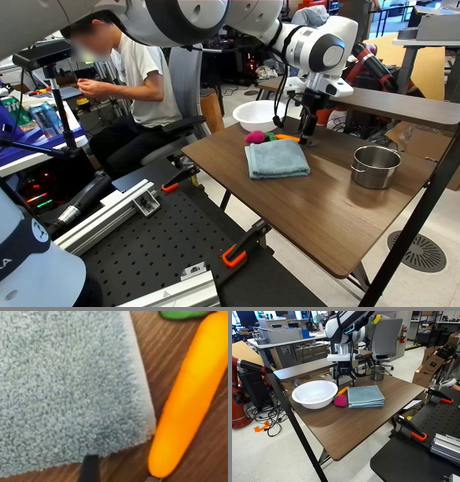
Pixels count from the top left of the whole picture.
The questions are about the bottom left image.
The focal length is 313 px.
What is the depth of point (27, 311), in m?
0.155
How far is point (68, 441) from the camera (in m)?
0.161
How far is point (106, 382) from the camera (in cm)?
15.5
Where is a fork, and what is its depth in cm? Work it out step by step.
Pixel: (193, 391)
Edges: (167, 400), (204, 416)
Apparent size = sqrt((204 - 167)**2 + (416 - 400)**2) = 40 px
Actual size ~ 2.1 cm
Depth = focal length * actual size / apparent size = 313 * 2.1 / 40 = 16.4 cm
